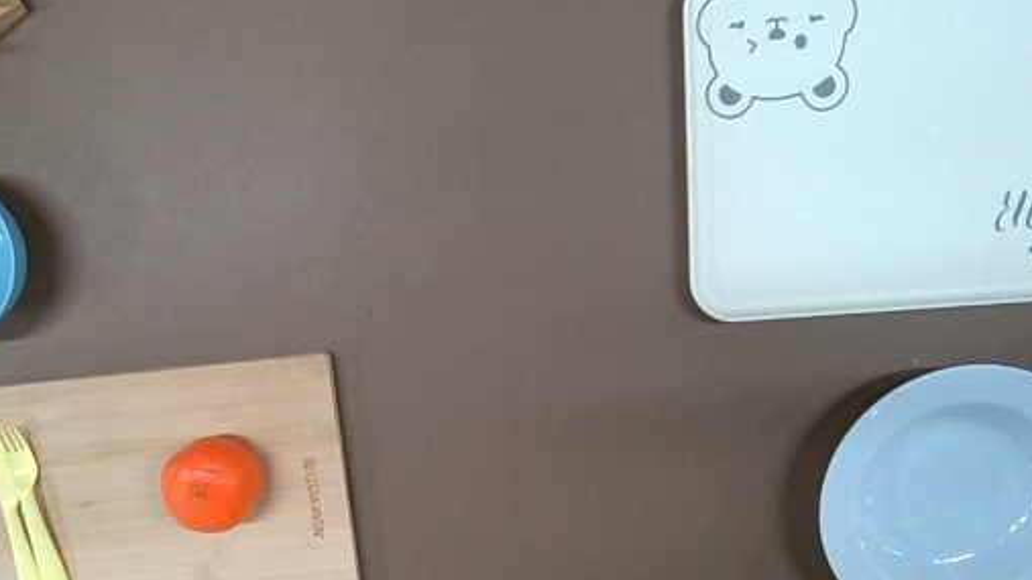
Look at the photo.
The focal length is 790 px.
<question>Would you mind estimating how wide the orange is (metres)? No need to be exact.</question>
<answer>about 0.07m</answer>
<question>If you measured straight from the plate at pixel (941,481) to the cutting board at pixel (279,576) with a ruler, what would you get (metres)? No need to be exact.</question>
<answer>about 0.54m</answer>
